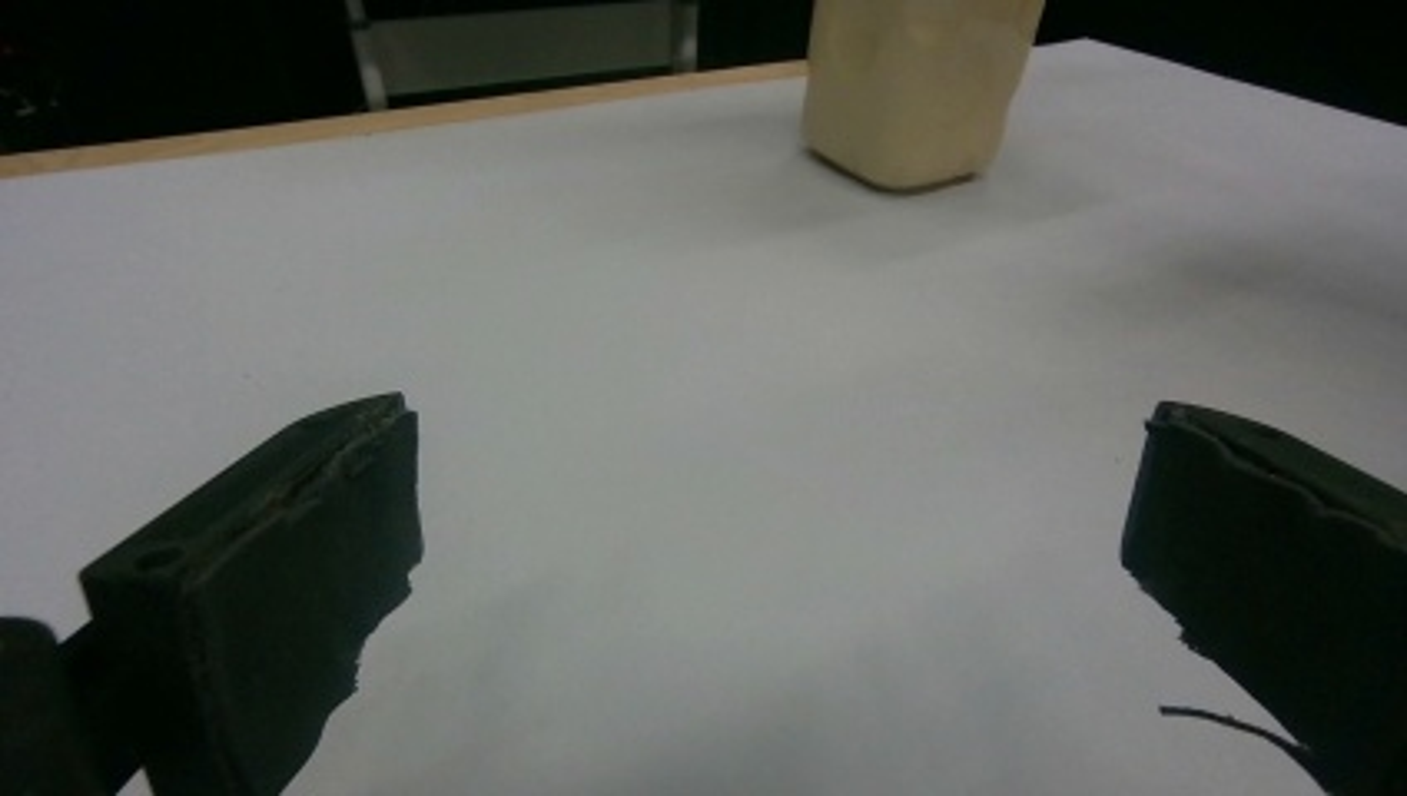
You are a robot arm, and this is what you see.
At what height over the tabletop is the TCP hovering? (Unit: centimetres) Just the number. 6.6
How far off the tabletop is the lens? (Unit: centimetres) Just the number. 14.4
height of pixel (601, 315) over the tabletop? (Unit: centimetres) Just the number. 0.0
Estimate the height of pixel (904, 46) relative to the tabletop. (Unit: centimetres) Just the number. 6.7
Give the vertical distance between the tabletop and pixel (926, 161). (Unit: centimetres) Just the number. 1.8
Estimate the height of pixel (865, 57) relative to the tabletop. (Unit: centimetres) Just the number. 5.8
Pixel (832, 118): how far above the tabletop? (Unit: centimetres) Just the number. 2.7
